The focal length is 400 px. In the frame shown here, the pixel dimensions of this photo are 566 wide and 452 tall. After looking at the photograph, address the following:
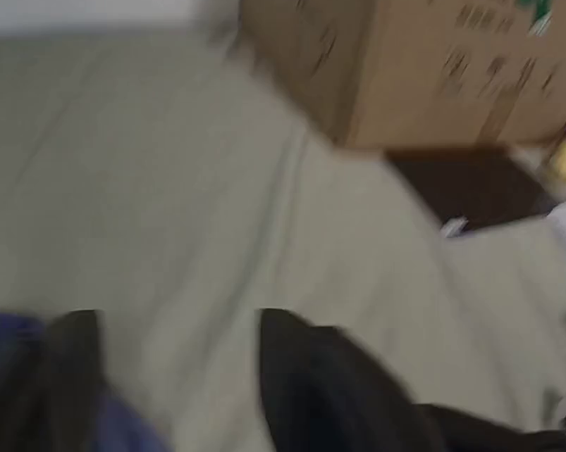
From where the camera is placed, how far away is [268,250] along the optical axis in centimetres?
37.0

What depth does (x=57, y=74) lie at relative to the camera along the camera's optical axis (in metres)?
0.56

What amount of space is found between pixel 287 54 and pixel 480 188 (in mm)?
380

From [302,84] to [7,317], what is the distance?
0.53m

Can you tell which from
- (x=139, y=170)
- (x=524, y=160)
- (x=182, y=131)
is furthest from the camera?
(x=524, y=160)

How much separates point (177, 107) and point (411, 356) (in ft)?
1.42

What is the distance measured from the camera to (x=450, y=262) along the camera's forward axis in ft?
1.33

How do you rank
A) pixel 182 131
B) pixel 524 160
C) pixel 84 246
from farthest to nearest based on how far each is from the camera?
1. pixel 524 160
2. pixel 182 131
3. pixel 84 246

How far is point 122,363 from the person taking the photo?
0.861ft

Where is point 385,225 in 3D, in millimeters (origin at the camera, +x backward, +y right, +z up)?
(-429, 110, -2)

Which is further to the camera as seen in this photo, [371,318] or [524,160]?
[524,160]

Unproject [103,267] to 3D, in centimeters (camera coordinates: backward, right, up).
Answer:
(-31.6, -14.9, -4.0)

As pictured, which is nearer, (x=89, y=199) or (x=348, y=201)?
(x=89, y=199)

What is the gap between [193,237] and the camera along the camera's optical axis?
0.36 meters

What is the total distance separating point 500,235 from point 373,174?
17.6 cm

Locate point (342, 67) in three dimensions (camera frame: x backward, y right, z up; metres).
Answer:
(-0.490, 0.083, 0.198)

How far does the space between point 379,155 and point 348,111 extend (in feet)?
0.26

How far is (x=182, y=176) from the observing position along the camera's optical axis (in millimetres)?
424

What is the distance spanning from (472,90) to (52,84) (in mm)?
640

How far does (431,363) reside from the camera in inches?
12.46

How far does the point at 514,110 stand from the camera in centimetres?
58.3

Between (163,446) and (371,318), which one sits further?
(371,318)

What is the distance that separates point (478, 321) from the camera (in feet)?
1.17
